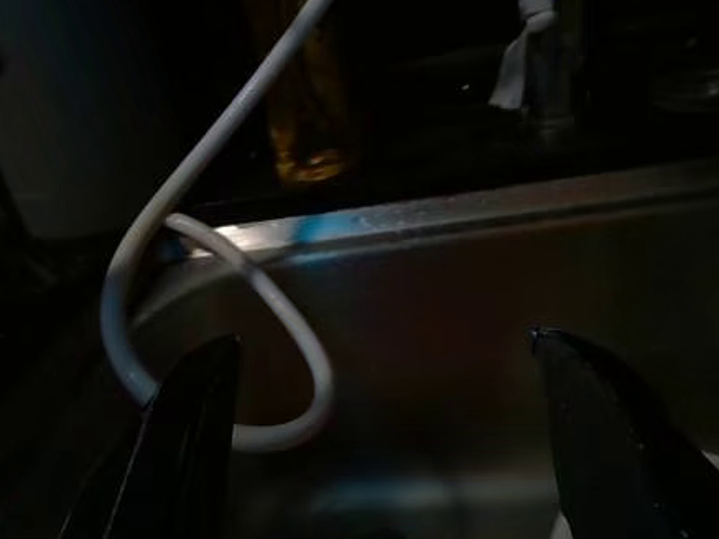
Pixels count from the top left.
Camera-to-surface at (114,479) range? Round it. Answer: Roughly 7 cm.
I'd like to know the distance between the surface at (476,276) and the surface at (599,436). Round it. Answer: Close to 31 cm.
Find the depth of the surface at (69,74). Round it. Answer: Maybe 36 cm.
